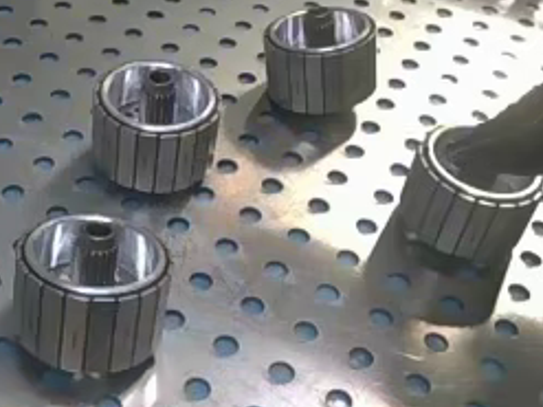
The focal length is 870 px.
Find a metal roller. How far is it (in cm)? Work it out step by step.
Location: (91, 271)
Edge pixels: (93, 216), (93, 372)
Span in pixels = 372 - 216 = 156 px
Physical span ≈ 3.6 cm
Distance from the camera = focal length × physical span / span in pixels = 870 × 3.6 / 156 = 20.1 cm
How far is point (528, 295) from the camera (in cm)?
23.4
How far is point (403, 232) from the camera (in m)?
0.24
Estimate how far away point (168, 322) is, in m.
0.21
